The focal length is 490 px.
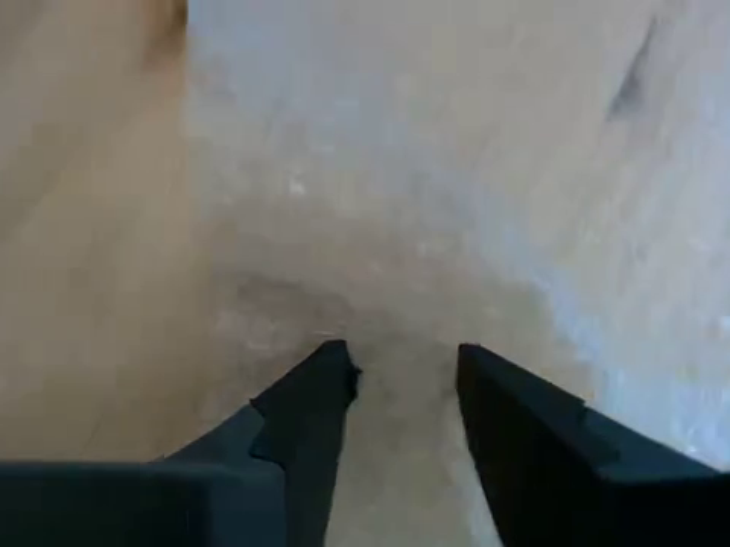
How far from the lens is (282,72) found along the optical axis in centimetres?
9.8

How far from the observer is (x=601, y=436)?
0.208ft

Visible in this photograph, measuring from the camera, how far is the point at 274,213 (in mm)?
97

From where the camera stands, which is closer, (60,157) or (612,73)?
(60,157)

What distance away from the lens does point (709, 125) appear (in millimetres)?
113

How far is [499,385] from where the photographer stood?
8.0cm

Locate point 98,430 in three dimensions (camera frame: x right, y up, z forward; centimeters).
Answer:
(-4.9, -2.9, 8.8)

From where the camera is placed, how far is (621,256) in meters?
0.11

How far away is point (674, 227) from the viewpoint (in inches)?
4.34

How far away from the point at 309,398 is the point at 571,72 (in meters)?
0.09

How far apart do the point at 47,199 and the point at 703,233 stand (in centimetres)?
13.5

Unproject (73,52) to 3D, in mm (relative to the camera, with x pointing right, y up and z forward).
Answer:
(-55, 42, 90)

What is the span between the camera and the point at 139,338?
9.0 centimetres

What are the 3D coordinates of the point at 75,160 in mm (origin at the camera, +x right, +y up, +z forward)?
(-54, 21, 89)

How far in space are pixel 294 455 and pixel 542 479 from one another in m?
0.03

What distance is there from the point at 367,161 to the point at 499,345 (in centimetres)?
4.7

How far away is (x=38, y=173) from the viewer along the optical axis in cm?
8.8

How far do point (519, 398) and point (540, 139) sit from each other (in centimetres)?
5.9
